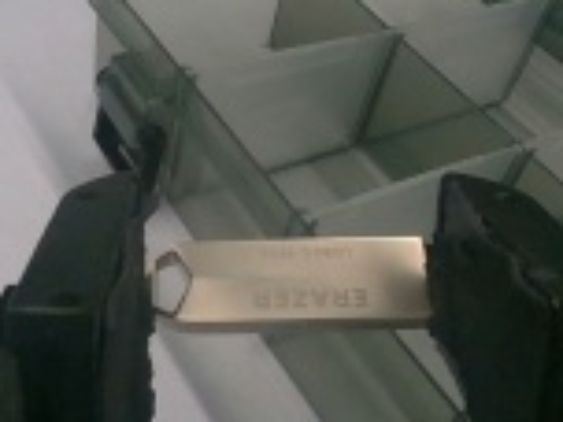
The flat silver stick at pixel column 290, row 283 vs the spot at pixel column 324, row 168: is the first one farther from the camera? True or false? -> false
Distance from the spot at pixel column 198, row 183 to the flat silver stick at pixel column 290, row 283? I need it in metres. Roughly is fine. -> Around 0.10m, point to point.
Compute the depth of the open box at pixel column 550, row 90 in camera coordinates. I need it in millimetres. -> I'd say 257mm.
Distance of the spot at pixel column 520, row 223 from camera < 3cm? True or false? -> false
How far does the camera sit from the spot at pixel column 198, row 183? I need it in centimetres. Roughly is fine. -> I'd say 19cm.
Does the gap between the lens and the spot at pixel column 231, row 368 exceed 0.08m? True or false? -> true
